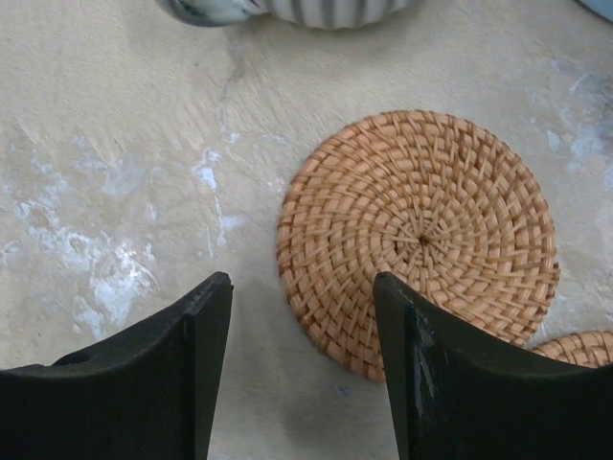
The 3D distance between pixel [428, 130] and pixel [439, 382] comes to 11.6 centimetres.
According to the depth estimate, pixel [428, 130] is 16.7 centimetres from the camera.
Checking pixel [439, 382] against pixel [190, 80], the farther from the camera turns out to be pixel [190, 80].
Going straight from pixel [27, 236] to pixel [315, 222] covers 11.8 centimetres.
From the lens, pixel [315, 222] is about 16.2 centimetres away.
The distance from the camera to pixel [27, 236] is 16.9 centimetres.
